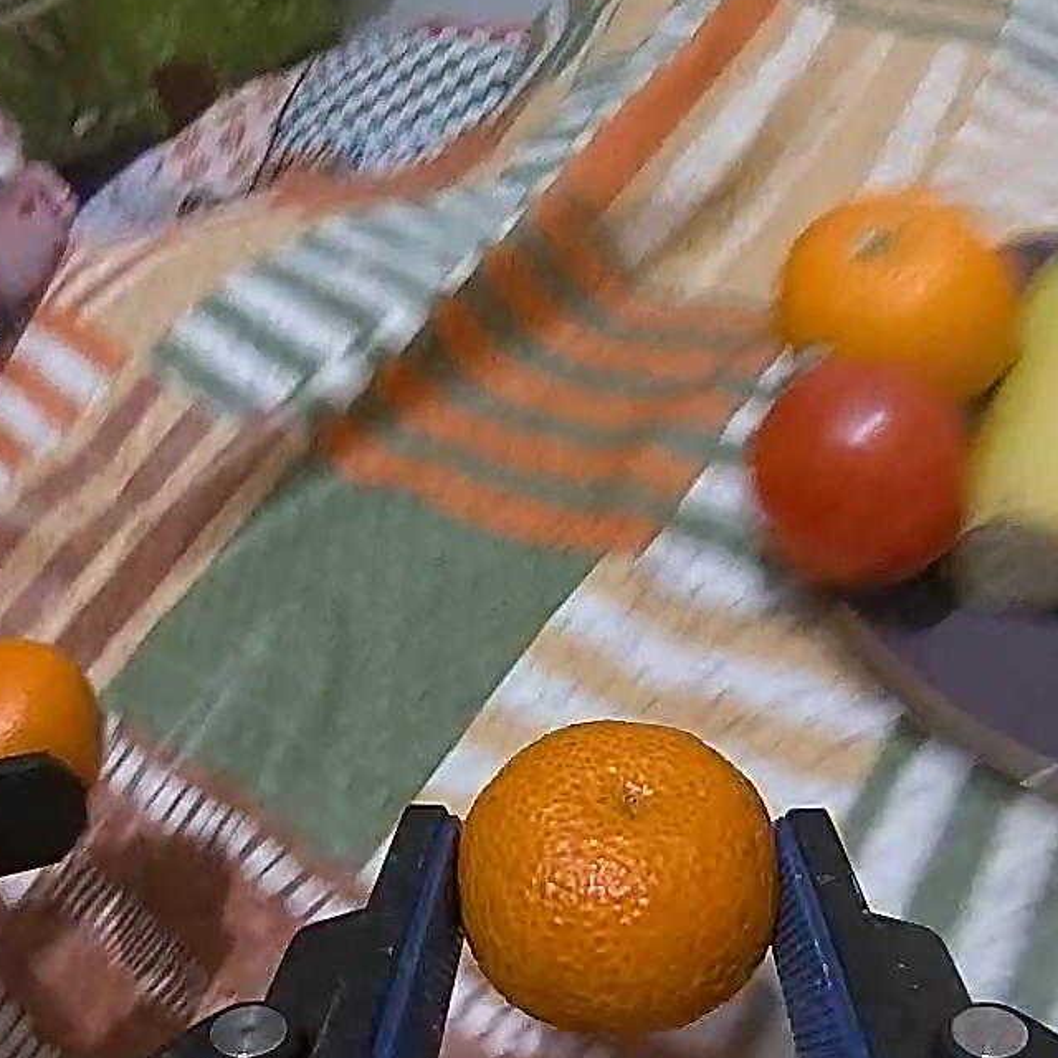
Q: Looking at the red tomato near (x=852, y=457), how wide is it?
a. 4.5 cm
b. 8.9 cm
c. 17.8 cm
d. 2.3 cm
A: a
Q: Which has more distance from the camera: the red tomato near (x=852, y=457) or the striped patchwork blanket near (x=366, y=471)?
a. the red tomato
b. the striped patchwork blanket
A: b
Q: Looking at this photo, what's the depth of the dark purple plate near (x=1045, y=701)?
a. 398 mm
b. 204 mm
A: b
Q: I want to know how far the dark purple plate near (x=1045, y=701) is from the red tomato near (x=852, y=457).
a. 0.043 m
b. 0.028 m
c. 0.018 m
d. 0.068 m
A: d
